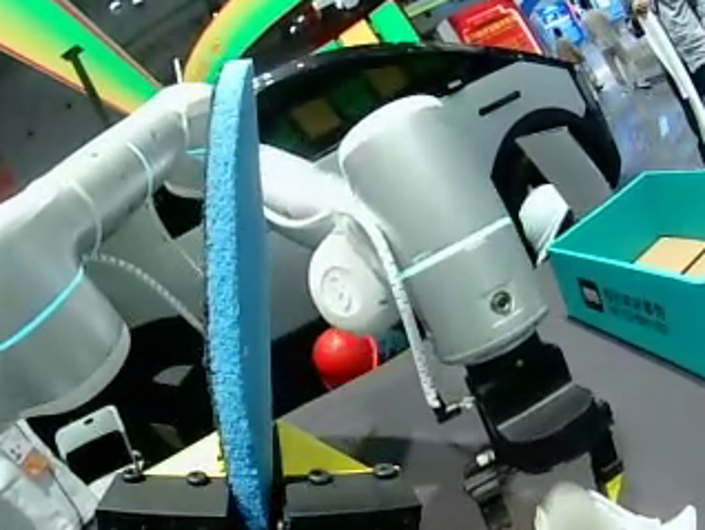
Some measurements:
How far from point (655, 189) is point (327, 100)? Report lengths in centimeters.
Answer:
approx 209.2 cm
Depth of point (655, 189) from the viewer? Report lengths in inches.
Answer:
Around 30.7 in.
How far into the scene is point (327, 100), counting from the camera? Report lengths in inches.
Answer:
It's roughly 101.3 in from the lens.
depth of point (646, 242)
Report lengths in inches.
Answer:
It's 31.8 in away.
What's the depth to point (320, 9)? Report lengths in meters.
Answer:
Approximately 6.585 m.
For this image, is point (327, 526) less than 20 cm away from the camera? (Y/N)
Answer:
Y
